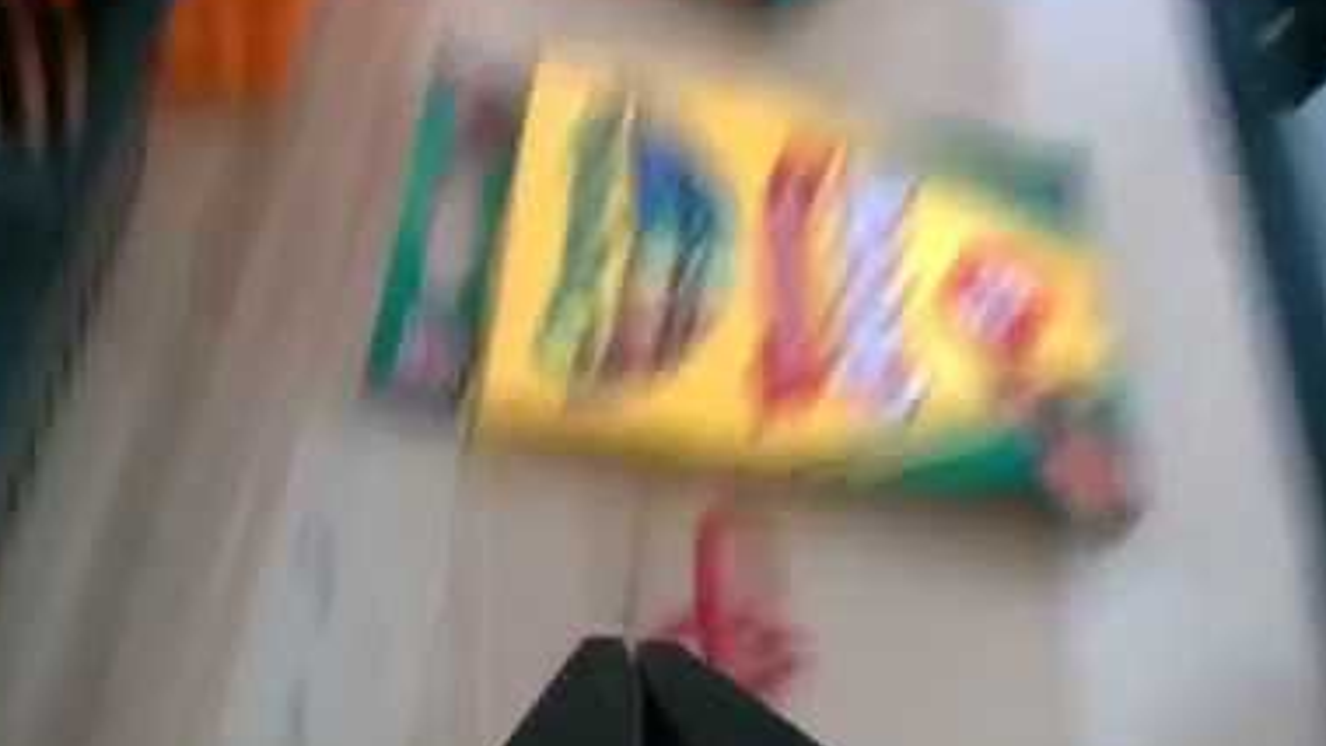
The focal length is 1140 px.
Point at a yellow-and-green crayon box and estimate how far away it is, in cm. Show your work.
Location: (802, 281)
Opposite edges: (501, 240), (1107, 326)
Size in the image = √((1107 - 501)² + (326 - 240)²) = 612 px
True size ≈ 9.7 cm
Depth = focal length × true size / size in the image = 1140 × 9.7 / 612 = 18.1 cm
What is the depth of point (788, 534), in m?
0.166
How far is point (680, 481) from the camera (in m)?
0.167
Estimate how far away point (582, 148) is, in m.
0.182
